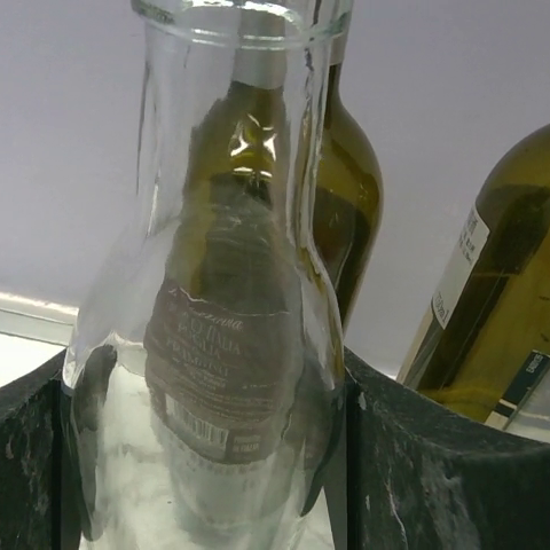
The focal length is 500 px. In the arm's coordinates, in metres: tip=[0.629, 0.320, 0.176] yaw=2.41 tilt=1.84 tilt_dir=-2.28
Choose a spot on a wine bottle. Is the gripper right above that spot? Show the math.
Wine bottle: pixel (346, 220)
Where the gripper would land: below the picture
Offset right in the picture ~ 0.037 m
Offset up in the picture ~ 0.014 m
Picture right, in the arm's axes = (cos(yaw), sin(yaw)) = (cos(2.41), sin(2.41)) = (-0.744, 0.668)
Picture up, in the arm's axes = (-sin(yaw), cos(yaw)) = (-0.668, -0.744)
Move = offset right * picture right + offset up * picture up = 0.037 * (-0.744, 0.668) + 0.014 * (-0.668, -0.744) = (-0.037, 0.014) m
Goal = tip + move = (0.629, 0.320) + (-0.037, 0.014) = (0.592, 0.334) m
Distance to move = sqrt((-0.037)**2 + 0.014**2) = 0.040 m
Lined up (within 0.02 m)? 0.040 >= 0.02, so no
